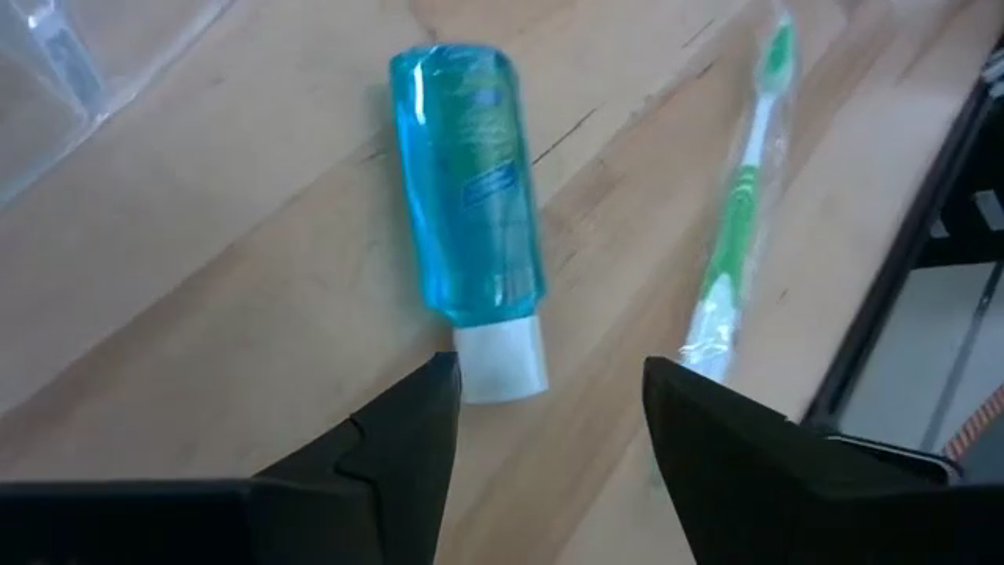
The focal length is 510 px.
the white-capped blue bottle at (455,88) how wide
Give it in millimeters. 31 mm.
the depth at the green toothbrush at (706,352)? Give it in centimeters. 17.1 cm.
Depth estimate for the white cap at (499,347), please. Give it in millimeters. 123 mm.
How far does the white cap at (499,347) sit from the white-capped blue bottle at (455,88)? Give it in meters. 0.064 m.
